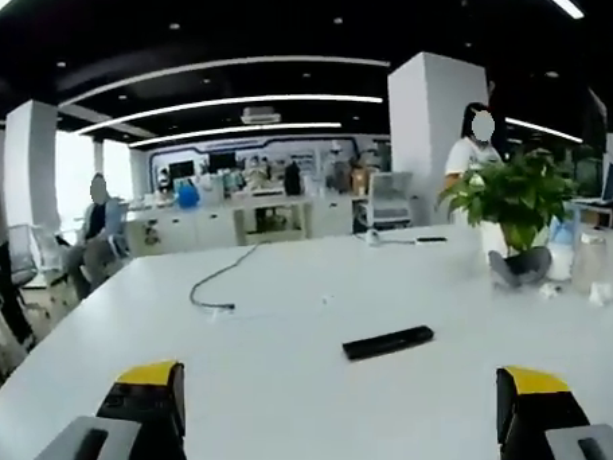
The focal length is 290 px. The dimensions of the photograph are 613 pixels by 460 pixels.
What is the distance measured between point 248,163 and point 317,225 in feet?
10.081

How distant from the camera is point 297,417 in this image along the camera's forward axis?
288 mm

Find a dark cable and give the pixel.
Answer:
[218,273]

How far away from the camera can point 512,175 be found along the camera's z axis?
0.578 m

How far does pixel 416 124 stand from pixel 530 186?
115.71 inches

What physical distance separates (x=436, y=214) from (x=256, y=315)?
2813mm

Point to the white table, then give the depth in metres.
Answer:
(304, 420), 0.283 metres

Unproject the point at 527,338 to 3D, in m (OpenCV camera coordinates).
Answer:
(0.359, 0.185, 0.341)

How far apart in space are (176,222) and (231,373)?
8.637 ft

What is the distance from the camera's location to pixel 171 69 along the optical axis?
124.17 inches

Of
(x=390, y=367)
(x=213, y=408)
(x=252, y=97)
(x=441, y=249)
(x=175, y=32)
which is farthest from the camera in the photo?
(x=252, y=97)

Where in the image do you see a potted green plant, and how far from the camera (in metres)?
(514, 205), 0.555 metres

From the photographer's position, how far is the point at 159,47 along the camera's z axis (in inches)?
100.80

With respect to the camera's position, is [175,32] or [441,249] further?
[175,32]

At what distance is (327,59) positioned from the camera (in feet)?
11.300

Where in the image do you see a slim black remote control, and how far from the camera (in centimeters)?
(387, 342), 41.0 centimeters

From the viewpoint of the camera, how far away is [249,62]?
3406 millimetres

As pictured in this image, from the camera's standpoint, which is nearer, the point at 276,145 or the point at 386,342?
the point at 386,342

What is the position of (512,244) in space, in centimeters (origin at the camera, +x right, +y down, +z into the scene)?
(52.5, 3.8, 58.9)

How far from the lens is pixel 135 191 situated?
497.3cm

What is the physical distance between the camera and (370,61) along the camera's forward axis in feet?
11.134
